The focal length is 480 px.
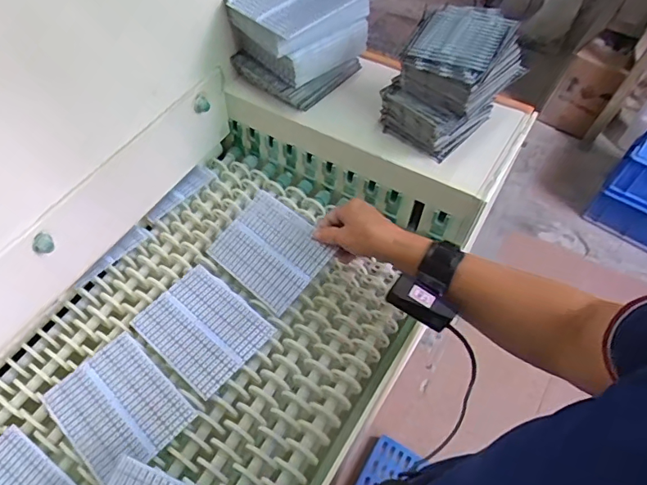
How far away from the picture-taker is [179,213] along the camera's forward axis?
0.697m

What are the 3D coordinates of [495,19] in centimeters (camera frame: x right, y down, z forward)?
(19.9, -26.2, 59.2)

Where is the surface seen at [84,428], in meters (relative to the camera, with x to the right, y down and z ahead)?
(-0.266, 0.209, 0.508)

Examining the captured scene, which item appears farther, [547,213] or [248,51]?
[547,213]

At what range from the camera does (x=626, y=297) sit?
176.0 cm

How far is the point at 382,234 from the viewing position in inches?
21.91

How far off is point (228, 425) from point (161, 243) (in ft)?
0.923

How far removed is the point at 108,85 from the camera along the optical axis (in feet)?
2.061

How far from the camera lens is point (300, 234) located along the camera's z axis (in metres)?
0.646

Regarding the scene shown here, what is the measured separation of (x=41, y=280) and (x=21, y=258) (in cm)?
3.7

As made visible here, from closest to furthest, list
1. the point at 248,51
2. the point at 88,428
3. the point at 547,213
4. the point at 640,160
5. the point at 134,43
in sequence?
the point at 88,428, the point at 134,43, the point at 248,51, the point at 640,160, the point at 547,213

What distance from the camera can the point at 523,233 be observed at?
1.841 m

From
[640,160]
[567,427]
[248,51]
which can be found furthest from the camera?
[640,160]

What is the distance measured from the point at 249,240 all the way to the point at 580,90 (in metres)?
1.928

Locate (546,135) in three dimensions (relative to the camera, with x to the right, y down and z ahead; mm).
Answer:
(932, -451, 2142)

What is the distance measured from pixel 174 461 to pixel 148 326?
0.536 feet

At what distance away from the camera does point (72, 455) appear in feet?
1.623

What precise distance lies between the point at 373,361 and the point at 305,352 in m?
0.088

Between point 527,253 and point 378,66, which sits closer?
point 378,66

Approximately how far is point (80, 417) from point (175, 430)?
11.1 cm

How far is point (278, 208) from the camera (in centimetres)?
67.5

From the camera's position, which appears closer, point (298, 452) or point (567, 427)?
point (567, 427)

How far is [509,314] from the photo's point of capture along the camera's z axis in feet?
1.654
